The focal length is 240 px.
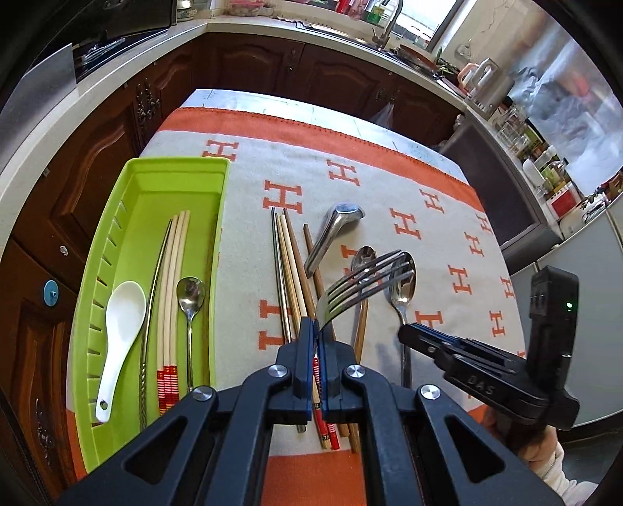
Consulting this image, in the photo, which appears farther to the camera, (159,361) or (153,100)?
(153,100)

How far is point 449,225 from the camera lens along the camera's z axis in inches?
14.28

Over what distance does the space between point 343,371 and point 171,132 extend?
375mm

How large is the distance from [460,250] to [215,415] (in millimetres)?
403

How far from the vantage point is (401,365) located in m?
0.225

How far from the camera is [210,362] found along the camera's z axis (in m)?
0.136

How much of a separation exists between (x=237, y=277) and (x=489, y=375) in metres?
0.219

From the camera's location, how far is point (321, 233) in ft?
0.828

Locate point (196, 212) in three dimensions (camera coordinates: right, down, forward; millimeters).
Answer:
(-120, -55, 229)

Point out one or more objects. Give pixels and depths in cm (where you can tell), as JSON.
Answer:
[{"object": "fork", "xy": [362, 278]}, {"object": "twisted-handle metal chopstick", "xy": [149, 311], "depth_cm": 17.1}, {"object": "small metal spoon", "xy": [190, 300], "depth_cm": 18.1}, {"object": "white ceramic spoon", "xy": [118, 323], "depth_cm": 15.2}]

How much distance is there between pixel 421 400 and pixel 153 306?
8.18 inches

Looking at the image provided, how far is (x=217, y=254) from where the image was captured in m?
0.171

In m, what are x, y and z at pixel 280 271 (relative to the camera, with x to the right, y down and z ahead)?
(-0.028, 0.007, 0.229)

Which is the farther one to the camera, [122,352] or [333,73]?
[333,73]

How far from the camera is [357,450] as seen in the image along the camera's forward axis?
0.170 metres

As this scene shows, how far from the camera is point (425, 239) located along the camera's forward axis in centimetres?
32.3

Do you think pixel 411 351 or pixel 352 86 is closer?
pixel 411 351

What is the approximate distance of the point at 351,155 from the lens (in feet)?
1.175
